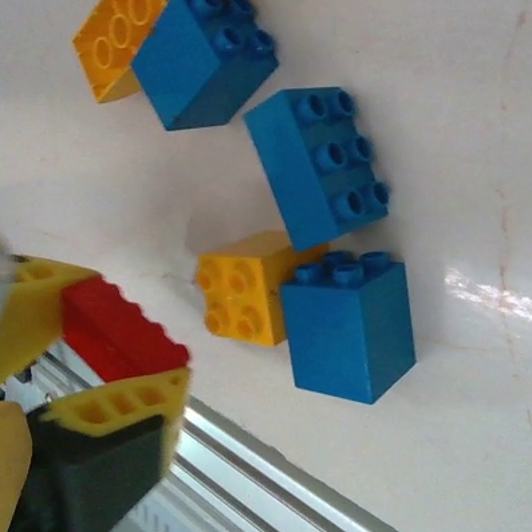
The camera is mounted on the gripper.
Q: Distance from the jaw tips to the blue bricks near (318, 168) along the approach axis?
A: Estimated 8.4 cm.
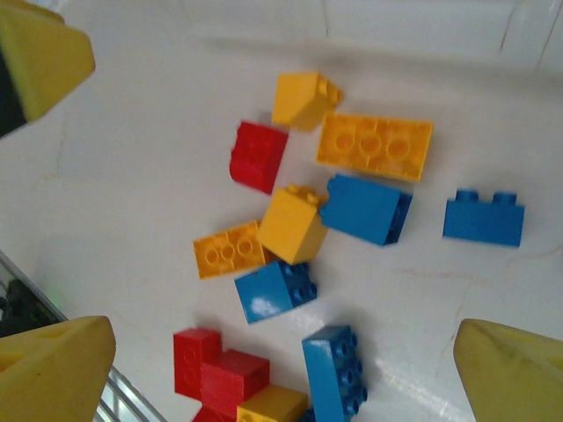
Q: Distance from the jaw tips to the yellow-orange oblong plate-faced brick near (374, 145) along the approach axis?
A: Estimated 12.6 cm.
